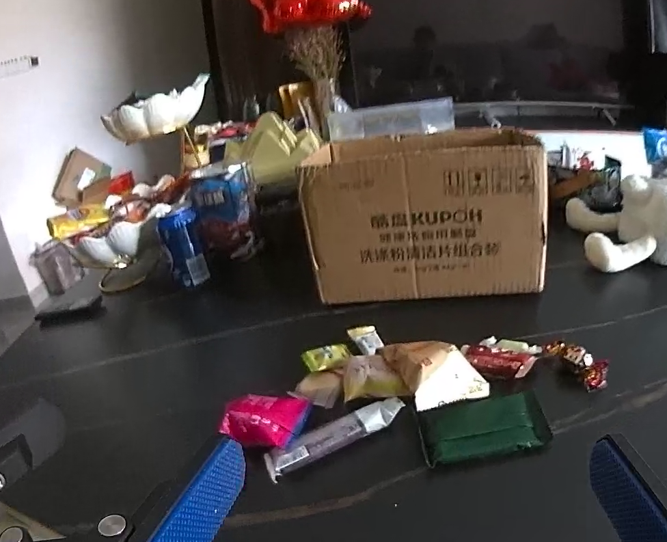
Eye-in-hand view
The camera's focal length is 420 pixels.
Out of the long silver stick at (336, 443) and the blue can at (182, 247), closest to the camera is the long silver stick.
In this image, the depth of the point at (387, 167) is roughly 0.363 m.
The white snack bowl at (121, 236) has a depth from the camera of 0.546 m.
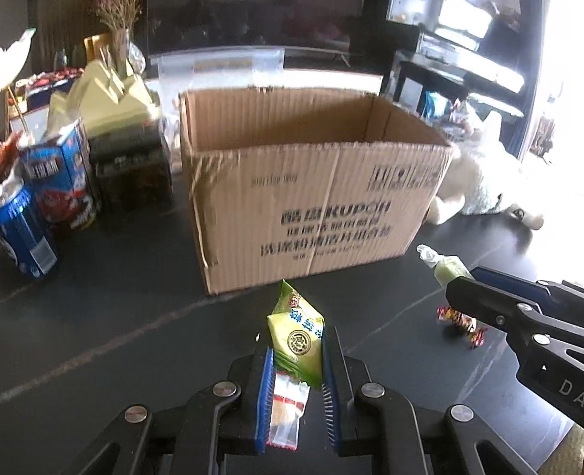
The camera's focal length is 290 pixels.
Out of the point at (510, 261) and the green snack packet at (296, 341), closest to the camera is the green snack packet at (296, 341).
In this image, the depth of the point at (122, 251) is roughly 0.302 m.
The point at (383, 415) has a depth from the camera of 0.060 m.
